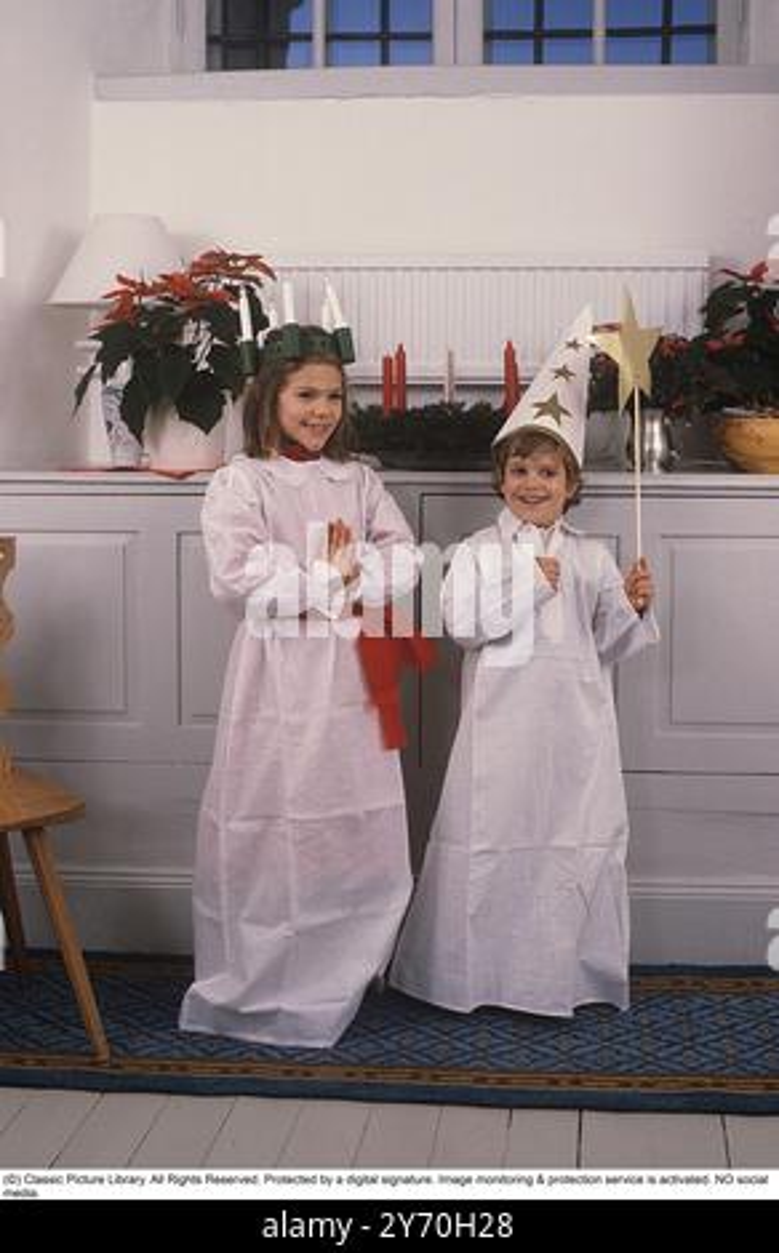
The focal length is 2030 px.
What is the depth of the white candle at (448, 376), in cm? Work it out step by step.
Endpoints: (449, 349), (449, 404)
Real size: about 10.2 cm
Size in the image = 404 - 349 = 55 px
Distance from the camera = focal length * real size / size in the image = 2030 * 10.2 / 55 = 376.5 cm
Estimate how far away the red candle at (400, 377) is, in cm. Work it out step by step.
Endpoints: (400, 344), (401, 410)
Real size: about 12.3 cm
Size in the image = sqrt((401 - 400)^2 + (410 - 344)^2) = 66 px
Distance from the camera = focal length * real size / size in the image = 2030 * 12.3 / 66 = 378.3 cm
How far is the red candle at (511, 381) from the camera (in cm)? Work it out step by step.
Endpoints: (510, 340), (509, 414)
Real size: about 13.3 cm
Size in the image = sqrt((510 - 509)^2 + (414 - 340)^2) = 74 px
Distance from the camera = focal length * real size / size in the image = 2030 * 13.3 / 74 = 364.9 cm
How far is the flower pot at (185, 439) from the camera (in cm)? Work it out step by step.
Endpoints: (144, 441), (225, 441)
Real size: about 15.0 cm
Size in the image = 225 - 144 = 81 px
Distance from the camera = focal length * real size / size in the image = 2030 * 15.0 / 81 = 375.9 cm
